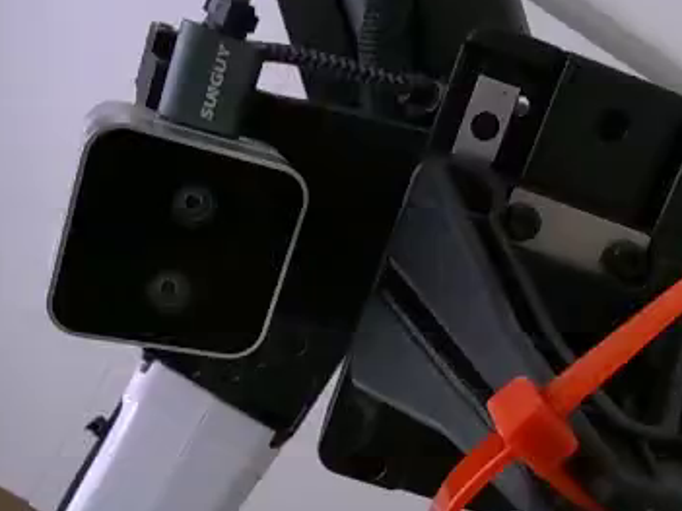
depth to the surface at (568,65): 5.7 in
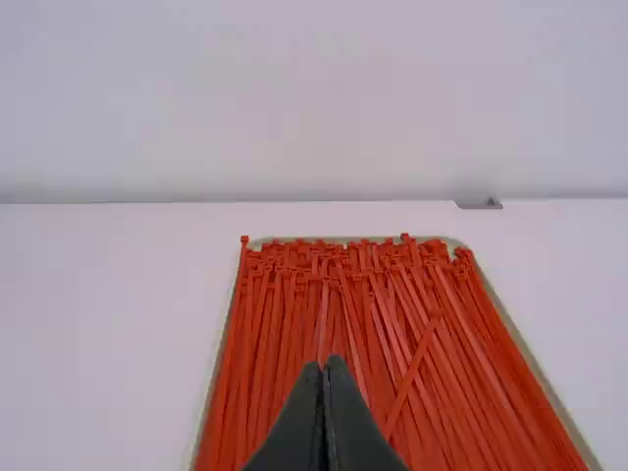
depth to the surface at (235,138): 21.1 in
